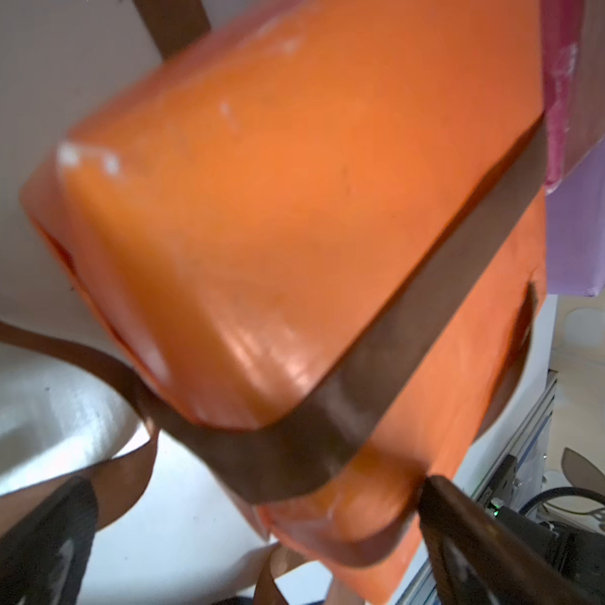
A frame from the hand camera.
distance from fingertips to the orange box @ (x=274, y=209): 0.08m
